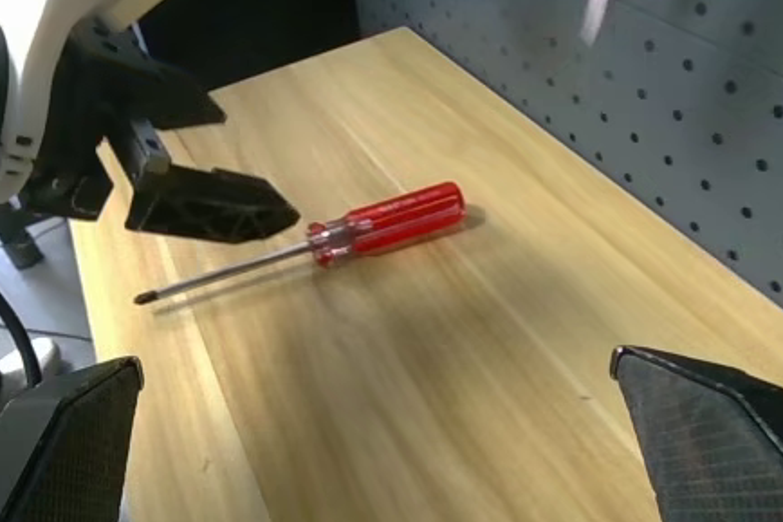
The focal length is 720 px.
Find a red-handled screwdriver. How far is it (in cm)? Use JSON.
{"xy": [381, 226], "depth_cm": 37.0}
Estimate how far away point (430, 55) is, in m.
0.518
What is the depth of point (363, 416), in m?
0.303
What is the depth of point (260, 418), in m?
0.314
